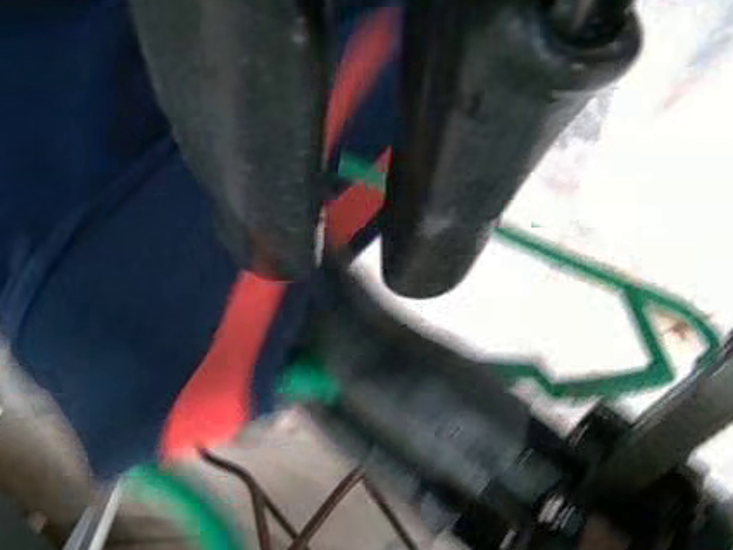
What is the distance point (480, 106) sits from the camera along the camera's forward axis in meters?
0.064

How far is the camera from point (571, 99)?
0.213ft

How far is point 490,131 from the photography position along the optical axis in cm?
6.6

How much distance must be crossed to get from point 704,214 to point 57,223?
0.969 m

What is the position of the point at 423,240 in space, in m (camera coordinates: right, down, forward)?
(0.007, -0.004, 0.086)

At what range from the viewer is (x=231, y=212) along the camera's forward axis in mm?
77

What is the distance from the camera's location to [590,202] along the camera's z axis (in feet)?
3.190

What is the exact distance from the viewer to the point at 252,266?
94 millimetres

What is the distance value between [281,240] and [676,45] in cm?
89.0

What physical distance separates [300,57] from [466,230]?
3.1cm

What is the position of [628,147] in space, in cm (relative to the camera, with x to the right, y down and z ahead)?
(33.3, -16.2, 92.4)

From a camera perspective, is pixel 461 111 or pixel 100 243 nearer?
pixel 461 111

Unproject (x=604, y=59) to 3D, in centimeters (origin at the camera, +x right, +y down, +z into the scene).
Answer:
(2.1, -1.9, 6.4)

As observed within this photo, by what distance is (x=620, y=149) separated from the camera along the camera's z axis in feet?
3.042

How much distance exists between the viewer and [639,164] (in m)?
0.933

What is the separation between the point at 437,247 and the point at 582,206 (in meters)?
0.938

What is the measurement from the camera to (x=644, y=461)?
0.146 m

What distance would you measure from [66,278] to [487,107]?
0.296ft

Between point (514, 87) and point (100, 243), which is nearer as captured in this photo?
point (514, 87)

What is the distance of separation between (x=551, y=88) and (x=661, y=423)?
0.099 meters
